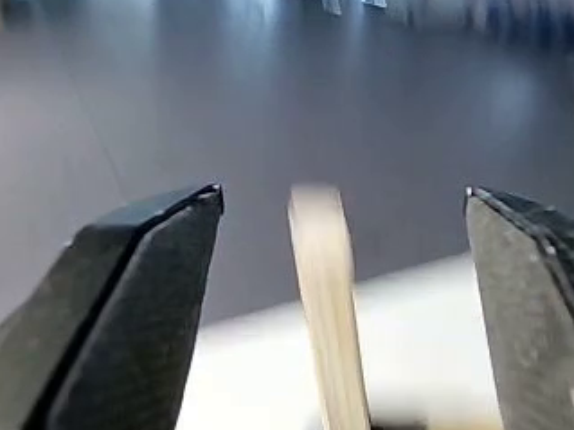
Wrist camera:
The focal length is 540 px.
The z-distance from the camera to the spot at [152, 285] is 8 cm.
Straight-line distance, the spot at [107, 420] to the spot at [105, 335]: 1 cm.
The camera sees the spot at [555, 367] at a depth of 6 cm.
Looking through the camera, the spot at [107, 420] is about 7 cm away.
